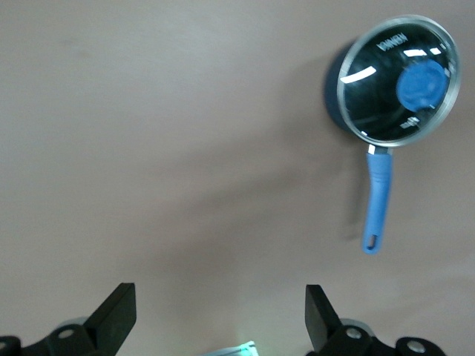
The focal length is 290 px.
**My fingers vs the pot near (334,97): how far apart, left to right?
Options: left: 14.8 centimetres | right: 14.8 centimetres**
right: 14.8 centimetres

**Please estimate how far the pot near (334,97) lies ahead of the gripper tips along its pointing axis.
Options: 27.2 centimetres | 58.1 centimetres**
27.2 centimetres

